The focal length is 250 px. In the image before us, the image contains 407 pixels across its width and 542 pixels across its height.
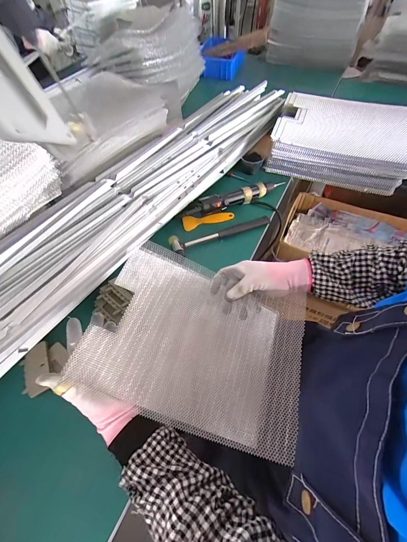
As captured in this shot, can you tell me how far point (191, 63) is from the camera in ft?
2.876

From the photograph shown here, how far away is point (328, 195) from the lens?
1072mm

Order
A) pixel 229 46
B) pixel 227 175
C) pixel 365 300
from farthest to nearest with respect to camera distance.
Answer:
1. pixel 229 46
2. pixel 227 175
3. pixel 365 300

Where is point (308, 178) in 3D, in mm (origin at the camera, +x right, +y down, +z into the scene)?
(294, -260, 694)

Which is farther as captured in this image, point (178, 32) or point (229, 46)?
point (229, 46)

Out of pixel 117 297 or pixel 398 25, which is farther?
pixel 398 25

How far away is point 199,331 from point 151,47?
32.56 inches

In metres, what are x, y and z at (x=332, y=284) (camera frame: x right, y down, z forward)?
(0.215, 0.023, 0.413)

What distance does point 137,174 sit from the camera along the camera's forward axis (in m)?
0.574

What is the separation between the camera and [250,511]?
291 millimetres

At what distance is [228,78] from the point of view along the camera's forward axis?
96.8 centimetres

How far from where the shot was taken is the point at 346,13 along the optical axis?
75.1cm

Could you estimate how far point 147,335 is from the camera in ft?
1.431

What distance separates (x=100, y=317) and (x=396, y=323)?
0.389 m

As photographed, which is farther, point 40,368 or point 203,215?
point 203,215

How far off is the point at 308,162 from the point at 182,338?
54.1cm

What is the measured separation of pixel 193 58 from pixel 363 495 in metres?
1.171

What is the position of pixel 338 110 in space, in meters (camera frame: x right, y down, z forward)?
(0.374, -0.445, 0.685)

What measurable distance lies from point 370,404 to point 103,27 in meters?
1.750

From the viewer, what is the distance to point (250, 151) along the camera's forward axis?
0.704 metres

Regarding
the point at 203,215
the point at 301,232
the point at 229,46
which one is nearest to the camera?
the point at 203,215

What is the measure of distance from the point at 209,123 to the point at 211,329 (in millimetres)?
548

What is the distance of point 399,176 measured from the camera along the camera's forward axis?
59.1 centimetres
